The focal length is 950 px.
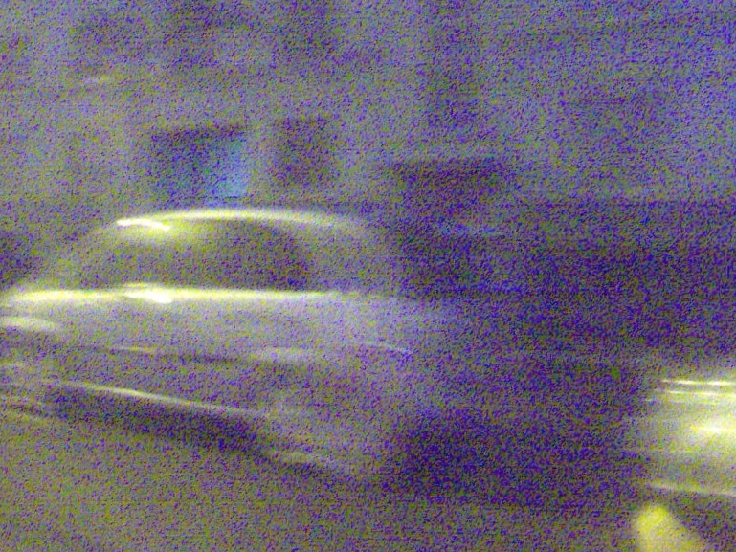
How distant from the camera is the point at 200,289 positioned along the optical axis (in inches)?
240

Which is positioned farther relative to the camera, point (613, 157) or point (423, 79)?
point (423, 79)

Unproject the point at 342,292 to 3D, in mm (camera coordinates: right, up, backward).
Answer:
(-160, -90, -5629)

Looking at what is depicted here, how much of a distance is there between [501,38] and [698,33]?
3568 mm

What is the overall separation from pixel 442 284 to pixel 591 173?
13801mm

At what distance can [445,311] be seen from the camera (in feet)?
18.2

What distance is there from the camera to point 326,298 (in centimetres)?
567

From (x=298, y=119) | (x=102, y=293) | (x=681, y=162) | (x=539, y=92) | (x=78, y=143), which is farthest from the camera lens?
(x=78, y=143)

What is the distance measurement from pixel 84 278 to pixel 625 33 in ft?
45.6

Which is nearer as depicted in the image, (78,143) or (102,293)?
(102,293)

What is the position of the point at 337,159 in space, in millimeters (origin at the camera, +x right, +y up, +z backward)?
(-702, 2502, -21248)

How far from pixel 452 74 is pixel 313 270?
18077 millimetres

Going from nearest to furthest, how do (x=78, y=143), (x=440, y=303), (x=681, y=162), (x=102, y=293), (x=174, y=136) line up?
(x=440, y=303) < (x=102, y=293) < (x=681, y=162) < (x=174, y=136) < (x=78, y=143)

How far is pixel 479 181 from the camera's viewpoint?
66.4ft

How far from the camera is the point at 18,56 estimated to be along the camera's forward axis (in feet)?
89.0

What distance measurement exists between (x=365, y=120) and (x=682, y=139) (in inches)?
249

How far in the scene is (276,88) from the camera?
21975mm

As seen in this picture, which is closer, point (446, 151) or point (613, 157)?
point (613, 157)

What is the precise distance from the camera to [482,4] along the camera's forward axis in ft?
64.5

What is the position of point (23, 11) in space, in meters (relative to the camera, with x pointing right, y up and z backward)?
(-10.12, 7.62, -26.59)

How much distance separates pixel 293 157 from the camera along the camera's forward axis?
22026 mm

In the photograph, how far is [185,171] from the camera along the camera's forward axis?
25.9 m

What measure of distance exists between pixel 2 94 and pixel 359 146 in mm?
12930
